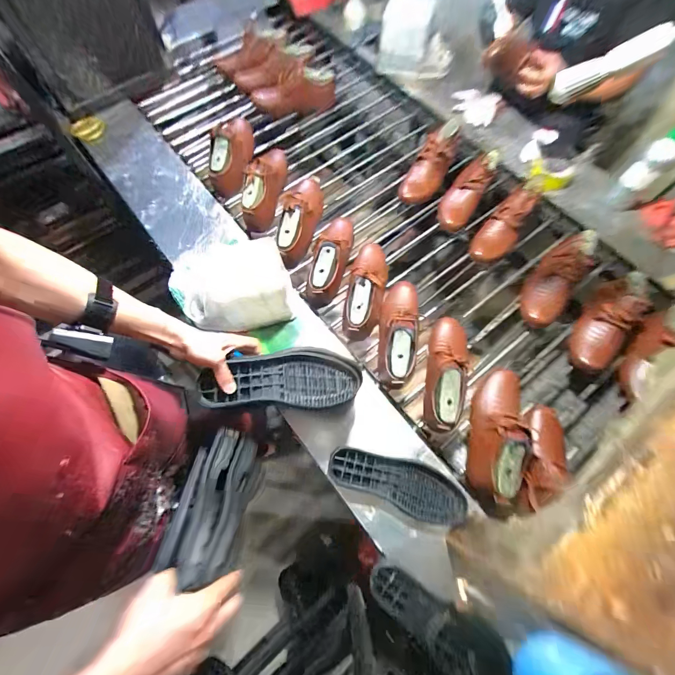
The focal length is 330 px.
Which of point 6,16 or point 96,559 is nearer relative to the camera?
point 96,559

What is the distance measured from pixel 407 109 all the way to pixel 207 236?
853mm

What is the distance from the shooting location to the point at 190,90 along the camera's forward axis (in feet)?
3.905

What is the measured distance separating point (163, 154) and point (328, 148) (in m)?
0.616

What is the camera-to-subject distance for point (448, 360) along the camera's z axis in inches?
28.10

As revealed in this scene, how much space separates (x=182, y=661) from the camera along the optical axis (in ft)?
1.122

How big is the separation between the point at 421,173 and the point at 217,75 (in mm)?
838

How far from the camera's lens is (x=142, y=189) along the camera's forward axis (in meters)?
1.050

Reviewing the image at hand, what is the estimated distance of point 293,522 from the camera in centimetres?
128.6

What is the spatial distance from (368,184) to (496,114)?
0.491 metres

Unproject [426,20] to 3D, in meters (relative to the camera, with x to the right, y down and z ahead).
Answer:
(0.241, -0.861, 0.889)

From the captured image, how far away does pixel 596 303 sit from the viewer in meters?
0.838

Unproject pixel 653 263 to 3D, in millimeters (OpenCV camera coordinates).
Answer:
(981, -231, 1017)

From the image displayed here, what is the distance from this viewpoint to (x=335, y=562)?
1182 mm

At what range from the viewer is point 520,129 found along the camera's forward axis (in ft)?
3.517

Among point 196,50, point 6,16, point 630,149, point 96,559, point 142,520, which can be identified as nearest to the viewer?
point 96,559

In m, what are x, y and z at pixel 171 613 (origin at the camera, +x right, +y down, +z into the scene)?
(-0.177, 0.296, 0.351)

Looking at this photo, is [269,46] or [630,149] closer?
[269,46]

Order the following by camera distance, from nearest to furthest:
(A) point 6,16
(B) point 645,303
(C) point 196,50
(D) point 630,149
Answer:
(B) point 645,303 < (A) point 6,16 < (C) point 196,50 < (D) point 630,149

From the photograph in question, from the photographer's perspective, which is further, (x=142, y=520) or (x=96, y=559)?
(x=142, y=520)

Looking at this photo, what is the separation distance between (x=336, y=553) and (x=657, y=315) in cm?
121.4

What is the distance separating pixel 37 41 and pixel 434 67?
1.247m

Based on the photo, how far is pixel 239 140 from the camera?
1.080m
